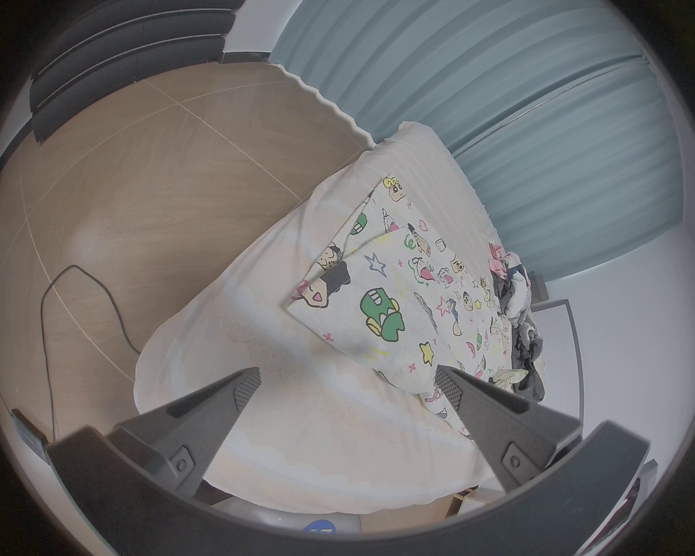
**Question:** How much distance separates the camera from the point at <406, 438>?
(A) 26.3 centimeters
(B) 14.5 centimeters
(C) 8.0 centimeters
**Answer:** (B)

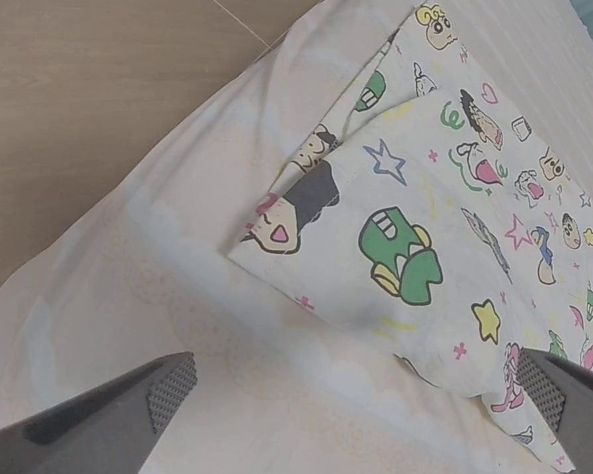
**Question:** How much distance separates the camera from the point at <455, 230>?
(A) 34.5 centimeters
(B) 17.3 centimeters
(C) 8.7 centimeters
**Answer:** (B)

